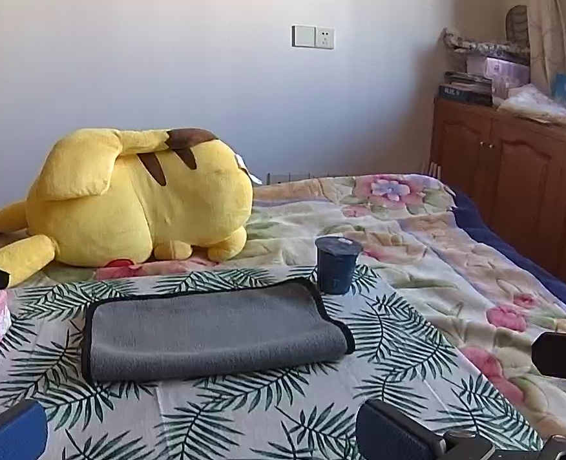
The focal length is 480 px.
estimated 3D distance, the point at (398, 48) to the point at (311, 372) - 1.689 meters
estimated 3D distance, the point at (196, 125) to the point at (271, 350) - 1.366 meters
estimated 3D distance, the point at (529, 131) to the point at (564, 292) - 0.884 meters
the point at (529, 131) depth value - 1.461 meters
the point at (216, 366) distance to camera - 0.463 meters
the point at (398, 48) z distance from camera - 1.845 meters
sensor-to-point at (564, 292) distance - 0.770 meters
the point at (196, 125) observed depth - 1.717 meters
